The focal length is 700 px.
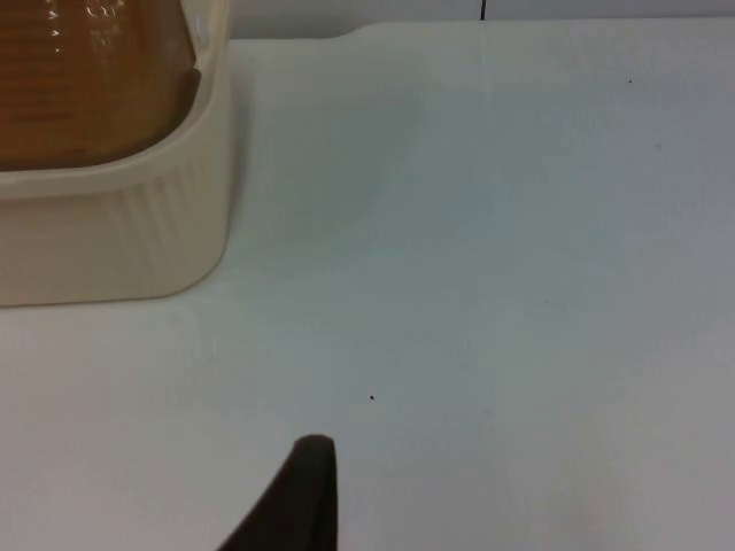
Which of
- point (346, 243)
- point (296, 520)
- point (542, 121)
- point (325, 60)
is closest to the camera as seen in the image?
point (296, 520)

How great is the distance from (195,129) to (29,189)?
0.319ft

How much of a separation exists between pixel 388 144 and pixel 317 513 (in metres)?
0.550

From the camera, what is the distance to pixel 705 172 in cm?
57.3

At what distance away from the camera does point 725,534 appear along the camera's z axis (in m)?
0.385

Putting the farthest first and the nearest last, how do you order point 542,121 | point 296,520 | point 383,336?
point 542,121 → point 383,336 → point 296,520

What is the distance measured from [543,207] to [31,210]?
1.194 feet

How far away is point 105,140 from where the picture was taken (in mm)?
389

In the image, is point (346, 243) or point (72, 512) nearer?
point (72, 512)

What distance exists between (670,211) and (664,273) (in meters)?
0.067

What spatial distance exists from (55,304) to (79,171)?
0.150 m

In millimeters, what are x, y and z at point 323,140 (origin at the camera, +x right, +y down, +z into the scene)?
(-38, -136, 616)

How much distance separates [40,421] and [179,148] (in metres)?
0.194

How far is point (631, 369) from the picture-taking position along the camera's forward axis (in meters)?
0.454

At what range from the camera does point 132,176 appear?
396 millimetres

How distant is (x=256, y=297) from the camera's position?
502 mm

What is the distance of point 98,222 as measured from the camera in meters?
0.427

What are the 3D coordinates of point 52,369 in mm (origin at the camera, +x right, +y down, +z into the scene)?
(-208, 49, 468)

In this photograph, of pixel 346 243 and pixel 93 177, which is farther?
pixel 346 243

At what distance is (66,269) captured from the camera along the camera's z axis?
46.5 centimetres

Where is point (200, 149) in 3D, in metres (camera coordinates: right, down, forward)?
(-0.101, -0.089, 0.428)

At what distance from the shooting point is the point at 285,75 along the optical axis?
0.682 meters

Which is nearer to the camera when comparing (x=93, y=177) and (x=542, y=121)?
(x=93, y=177)
